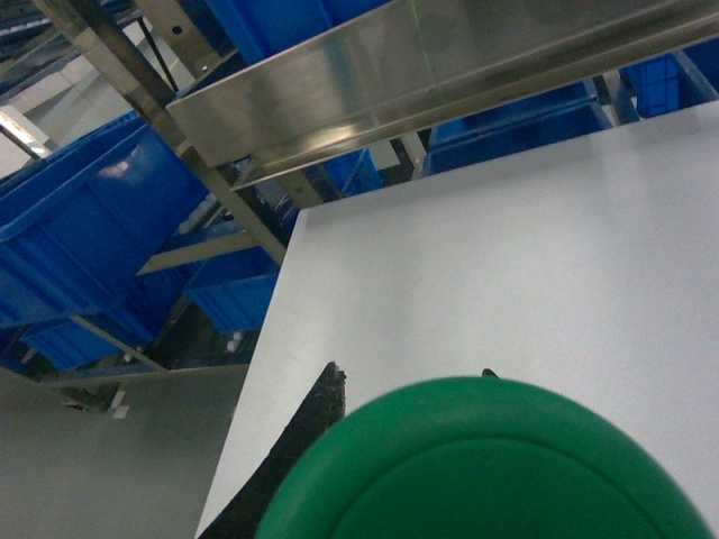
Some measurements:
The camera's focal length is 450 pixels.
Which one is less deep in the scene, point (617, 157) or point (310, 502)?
point (310, 502)

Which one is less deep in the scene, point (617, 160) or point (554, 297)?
point (554, 297)

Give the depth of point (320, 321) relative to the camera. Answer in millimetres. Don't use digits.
four hundred thirty-seven millimetres

